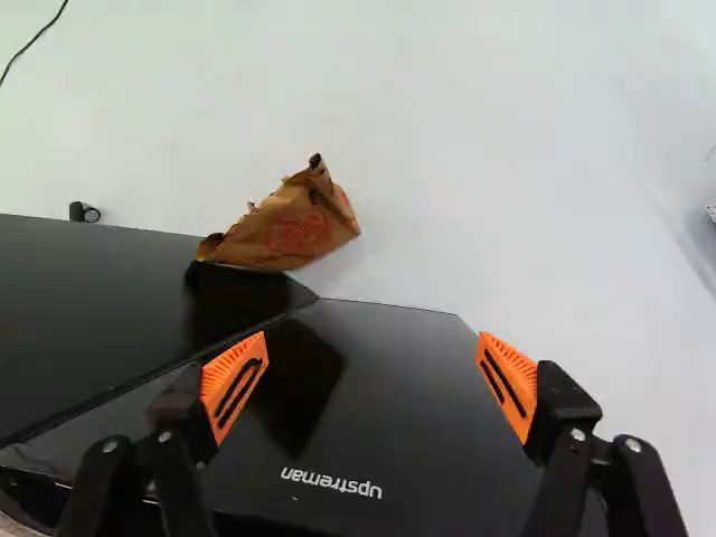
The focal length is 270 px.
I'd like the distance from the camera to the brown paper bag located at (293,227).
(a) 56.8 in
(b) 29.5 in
(b)
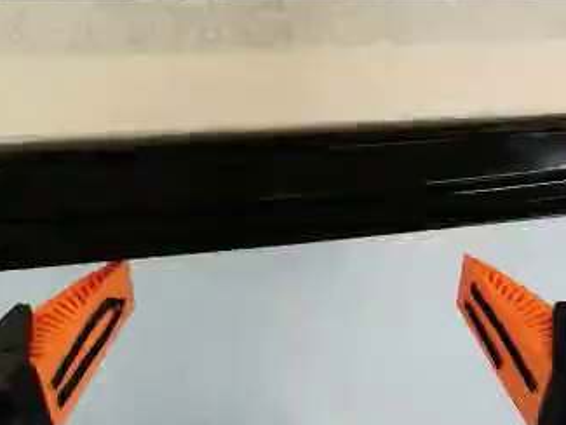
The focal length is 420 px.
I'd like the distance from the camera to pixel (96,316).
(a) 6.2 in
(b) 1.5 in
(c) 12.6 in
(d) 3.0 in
(a)
